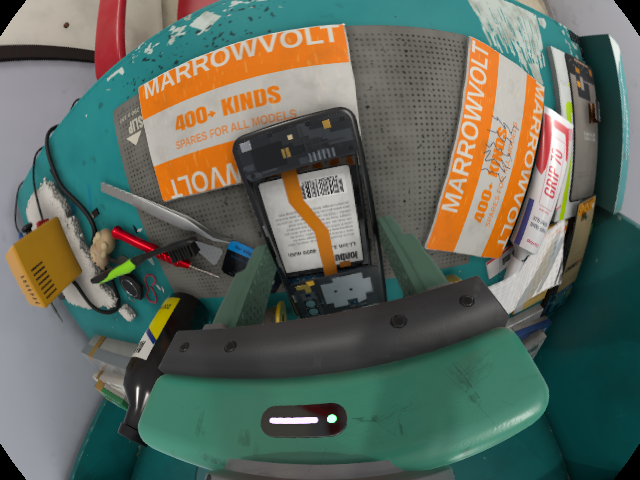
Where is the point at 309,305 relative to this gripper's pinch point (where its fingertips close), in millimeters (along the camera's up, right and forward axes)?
(-49, -11, 23)

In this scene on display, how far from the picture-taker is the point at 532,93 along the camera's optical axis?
0.338 ft

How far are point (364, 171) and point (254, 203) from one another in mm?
69

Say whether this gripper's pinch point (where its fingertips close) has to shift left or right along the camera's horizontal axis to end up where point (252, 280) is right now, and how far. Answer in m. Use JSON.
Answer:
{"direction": "left", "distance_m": 0.039}

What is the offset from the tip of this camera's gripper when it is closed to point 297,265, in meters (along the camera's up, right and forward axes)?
(-0.017, -0.020, 0.020)

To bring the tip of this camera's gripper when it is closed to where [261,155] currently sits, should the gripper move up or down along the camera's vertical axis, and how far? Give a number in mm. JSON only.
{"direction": "up", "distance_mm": 51}

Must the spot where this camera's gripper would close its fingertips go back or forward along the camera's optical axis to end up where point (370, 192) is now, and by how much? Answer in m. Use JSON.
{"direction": "back", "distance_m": 0.020}

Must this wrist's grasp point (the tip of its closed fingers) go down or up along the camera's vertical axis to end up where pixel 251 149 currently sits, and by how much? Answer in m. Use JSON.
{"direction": "up", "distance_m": 0.054}

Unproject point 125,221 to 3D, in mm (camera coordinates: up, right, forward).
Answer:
(18, -189, 165)

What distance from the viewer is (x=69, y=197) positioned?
142mm

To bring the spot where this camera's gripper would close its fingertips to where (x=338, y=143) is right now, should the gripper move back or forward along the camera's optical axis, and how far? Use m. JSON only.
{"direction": "back", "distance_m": 0.033}

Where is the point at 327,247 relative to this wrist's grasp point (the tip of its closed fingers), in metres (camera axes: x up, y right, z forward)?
(-0.003, 0.003, 0.012)

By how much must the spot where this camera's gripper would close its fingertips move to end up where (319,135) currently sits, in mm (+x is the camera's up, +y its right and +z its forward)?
(60, -3, -35)

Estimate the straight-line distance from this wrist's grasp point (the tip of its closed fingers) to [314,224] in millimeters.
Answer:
15

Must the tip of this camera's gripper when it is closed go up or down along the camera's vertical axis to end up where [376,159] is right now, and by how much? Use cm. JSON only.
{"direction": "up", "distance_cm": 5.6}

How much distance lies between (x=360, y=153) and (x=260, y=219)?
0.239 ft

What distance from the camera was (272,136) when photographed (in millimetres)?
117

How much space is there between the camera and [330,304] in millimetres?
175

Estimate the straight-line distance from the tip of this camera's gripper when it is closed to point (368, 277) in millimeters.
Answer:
42

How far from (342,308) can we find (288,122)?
0.140m
